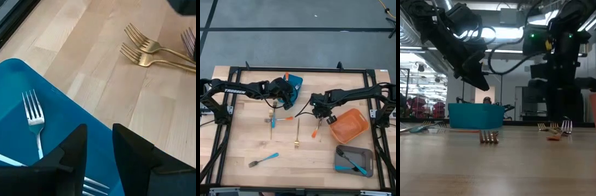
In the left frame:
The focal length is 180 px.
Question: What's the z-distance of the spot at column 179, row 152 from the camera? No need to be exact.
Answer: 0.21 m

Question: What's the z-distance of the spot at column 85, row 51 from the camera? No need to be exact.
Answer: 0.29 m

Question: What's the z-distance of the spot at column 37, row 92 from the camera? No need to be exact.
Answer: 0.23 m

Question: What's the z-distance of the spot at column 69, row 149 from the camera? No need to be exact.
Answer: 0.07 m

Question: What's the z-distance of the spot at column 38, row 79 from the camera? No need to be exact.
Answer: 0.19 m

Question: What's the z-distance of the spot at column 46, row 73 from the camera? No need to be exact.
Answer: 0.27 m

